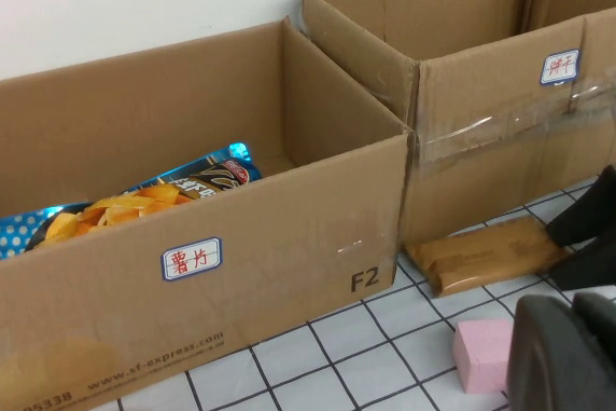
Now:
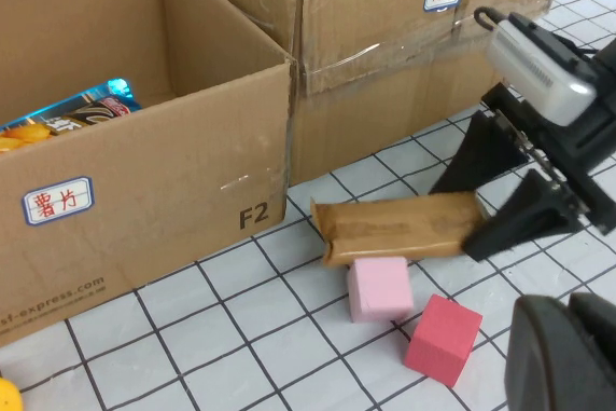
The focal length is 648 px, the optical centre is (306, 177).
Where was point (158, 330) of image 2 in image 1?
[272, 388]
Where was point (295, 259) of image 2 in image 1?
[404, 325]
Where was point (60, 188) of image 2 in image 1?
[194, 247]
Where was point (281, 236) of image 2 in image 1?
[390, 301]
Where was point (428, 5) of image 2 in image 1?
[544, 79]
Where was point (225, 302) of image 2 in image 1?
[336, 365]
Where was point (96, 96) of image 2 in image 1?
[218, 159]
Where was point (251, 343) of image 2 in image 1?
[361, 409]
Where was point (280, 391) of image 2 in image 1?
out of view
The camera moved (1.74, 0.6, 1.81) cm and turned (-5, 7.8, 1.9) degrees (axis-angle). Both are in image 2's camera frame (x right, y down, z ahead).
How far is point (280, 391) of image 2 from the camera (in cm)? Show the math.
Match in image 1: out of view, so can't triangulate
Depth by eye ~ 41.3 cm
